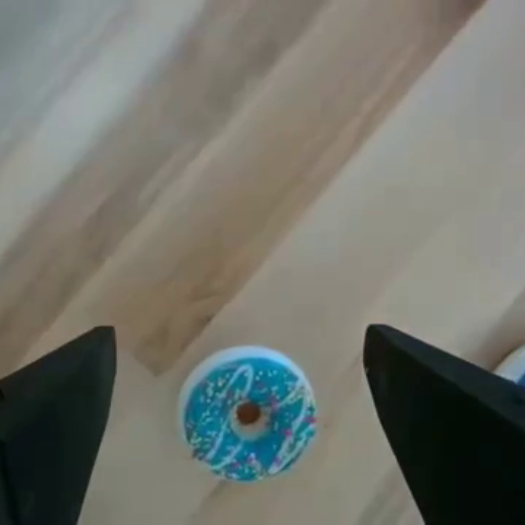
* **the small blue sprinkled donut located at (245,398)_width:** 5 cm.
* **the small blue sprinkled donut located at (245,398) depth estimate:** 16 cm.
